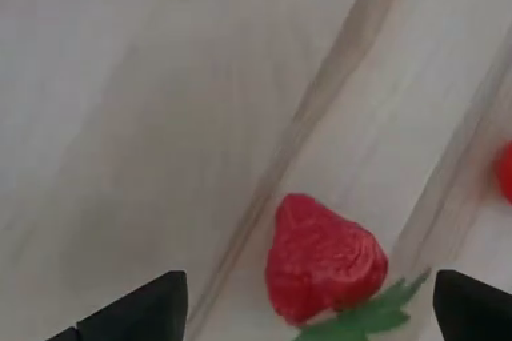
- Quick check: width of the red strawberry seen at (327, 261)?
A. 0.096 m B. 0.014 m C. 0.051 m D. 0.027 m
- D
